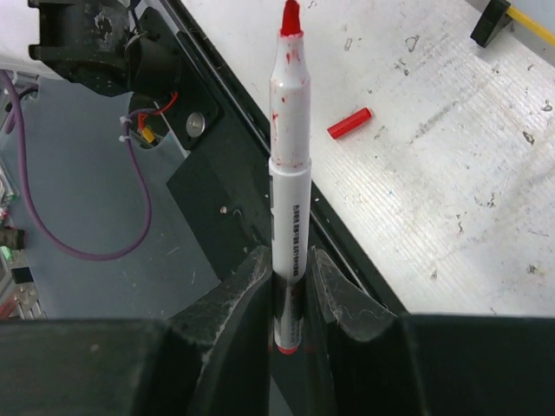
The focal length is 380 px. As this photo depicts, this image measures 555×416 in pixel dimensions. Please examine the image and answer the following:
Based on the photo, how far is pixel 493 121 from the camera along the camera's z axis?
0.906 feet

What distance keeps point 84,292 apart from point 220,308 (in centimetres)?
59.0

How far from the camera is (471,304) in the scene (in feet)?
0.934

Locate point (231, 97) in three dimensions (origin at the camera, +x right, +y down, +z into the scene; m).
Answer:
(-0.051, -0.124, 0.424)

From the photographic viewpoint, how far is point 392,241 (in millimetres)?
321

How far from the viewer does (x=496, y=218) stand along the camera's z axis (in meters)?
0.275

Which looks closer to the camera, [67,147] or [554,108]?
[554,108]

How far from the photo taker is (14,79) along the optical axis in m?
0.670

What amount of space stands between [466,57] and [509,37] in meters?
0.031

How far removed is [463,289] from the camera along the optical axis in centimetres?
28.8

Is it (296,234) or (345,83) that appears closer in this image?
(296,234)

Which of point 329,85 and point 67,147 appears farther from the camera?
point 67,147

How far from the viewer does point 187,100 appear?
1.478 feet

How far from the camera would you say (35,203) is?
0.677 metres

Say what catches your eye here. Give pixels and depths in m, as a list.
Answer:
- small red cap (349, 123): 0.334 m
- uncapped marker (289, 173): 0.085 m

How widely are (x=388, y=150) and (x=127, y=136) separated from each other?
35.9 cm

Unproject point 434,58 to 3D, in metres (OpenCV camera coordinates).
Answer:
(0.129, -0.123, 0.300)

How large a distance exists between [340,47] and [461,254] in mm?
215
